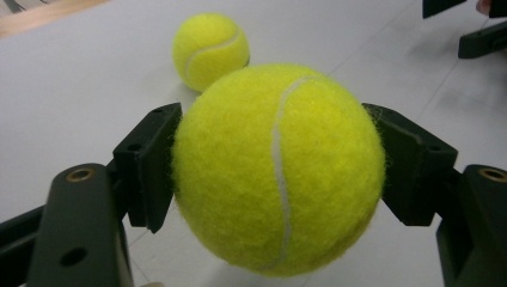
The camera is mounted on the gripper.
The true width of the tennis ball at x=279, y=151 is 66 mm.
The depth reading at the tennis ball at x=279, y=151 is 68 mm.
